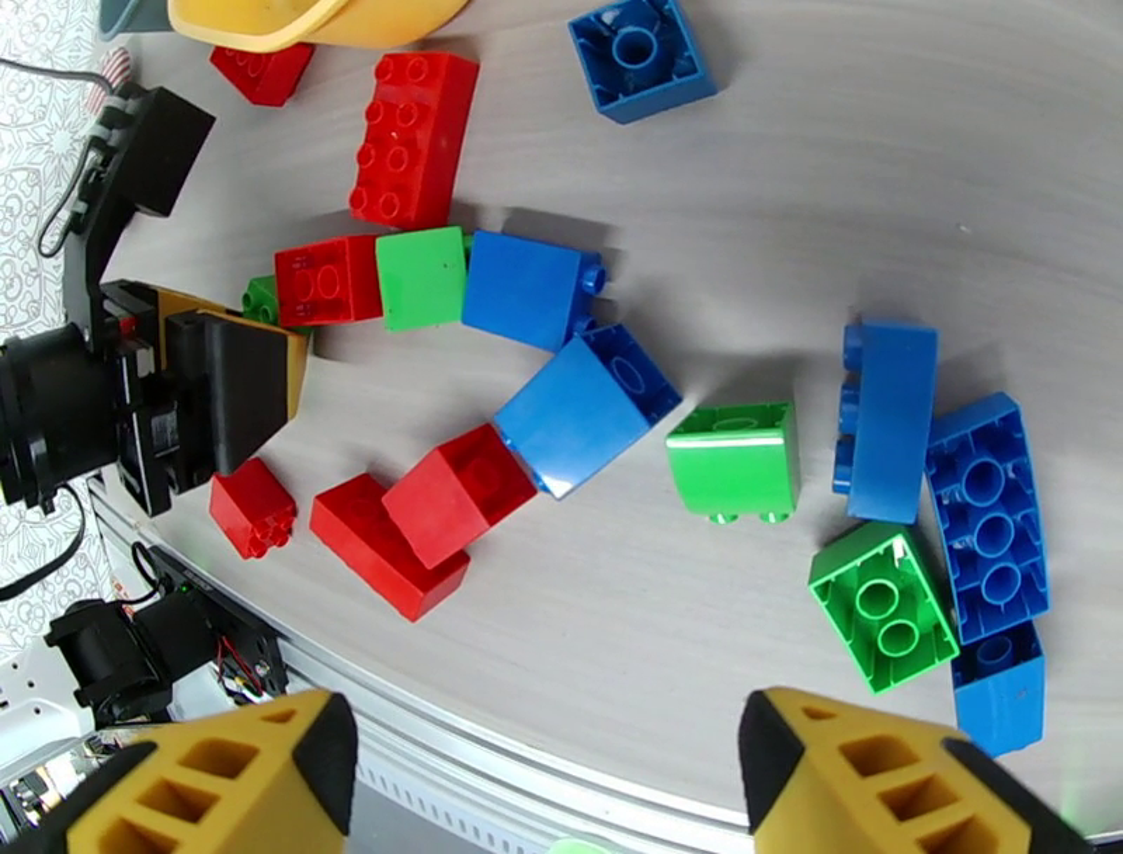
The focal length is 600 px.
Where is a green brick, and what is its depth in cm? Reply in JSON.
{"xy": [871, 582], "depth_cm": 14.0}
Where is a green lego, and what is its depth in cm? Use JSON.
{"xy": [423, 264], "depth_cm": 18.4}
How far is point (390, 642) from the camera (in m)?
0.282
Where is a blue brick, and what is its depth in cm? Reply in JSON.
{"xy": [598, 395], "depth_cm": 15.5}
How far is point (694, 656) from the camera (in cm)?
20.0
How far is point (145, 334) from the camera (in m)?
0.164
